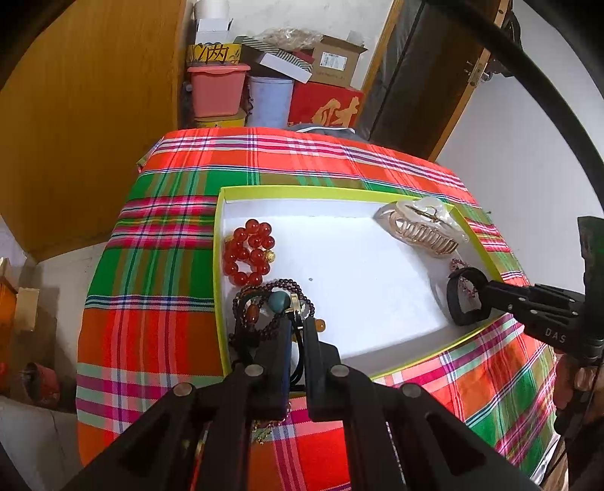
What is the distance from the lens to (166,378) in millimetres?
109

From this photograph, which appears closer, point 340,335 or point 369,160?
point 340,335

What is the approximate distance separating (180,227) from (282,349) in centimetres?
14.2

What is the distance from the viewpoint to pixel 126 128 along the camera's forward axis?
0.395m

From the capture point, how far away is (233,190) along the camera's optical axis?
0.563 feet

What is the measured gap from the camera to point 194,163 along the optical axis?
9.05 inches

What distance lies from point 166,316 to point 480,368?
26.7 centimetres

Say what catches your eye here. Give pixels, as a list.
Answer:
- black cord necklace (281, 302)

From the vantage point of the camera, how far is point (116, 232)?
0.509 ft

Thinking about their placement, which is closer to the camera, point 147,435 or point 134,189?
point 147,435

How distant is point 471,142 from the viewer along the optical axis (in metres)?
1.267

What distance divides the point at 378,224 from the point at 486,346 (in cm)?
17.6

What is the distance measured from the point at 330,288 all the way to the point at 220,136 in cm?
26.1

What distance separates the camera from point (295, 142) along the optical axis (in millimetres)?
299

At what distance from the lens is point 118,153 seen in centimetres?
43.9

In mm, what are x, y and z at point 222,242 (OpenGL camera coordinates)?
(-56, 15, -160)

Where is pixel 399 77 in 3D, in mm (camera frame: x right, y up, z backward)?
(750, 1393, -1201)

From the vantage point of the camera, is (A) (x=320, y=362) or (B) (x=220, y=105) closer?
(A) (x=320, y=362)
